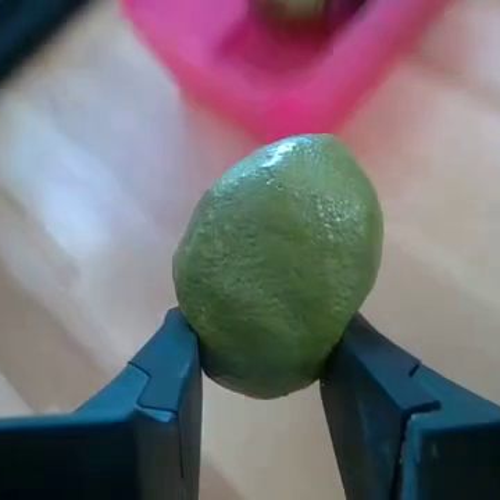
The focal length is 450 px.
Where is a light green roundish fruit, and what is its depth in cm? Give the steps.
Position in the image: (279, 252)
Edges: (195, 211), (357, 308)
Size in pixels = √((357 − 195)² + (308 − 211)²) = 189 px
True size ≈ 3.7 cm
Distance = focal length × true size ÷ size in pixels = 450 × 3.7 ÷ 189 = 8.8 cm
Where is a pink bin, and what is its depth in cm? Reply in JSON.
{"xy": [310, 90], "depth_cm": 18.7}
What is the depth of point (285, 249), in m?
0.08
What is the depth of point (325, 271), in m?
0.08
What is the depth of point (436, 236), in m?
0.21
